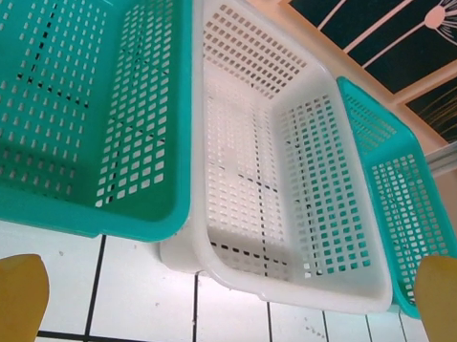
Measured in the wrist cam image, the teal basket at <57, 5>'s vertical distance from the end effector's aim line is 1.9 cm up.
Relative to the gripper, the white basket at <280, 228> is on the right.
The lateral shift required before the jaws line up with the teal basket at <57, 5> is 18.1 cm left.
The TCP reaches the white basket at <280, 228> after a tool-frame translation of 6.7 cm right, 24.5 cm down and 30.7 cm forward.
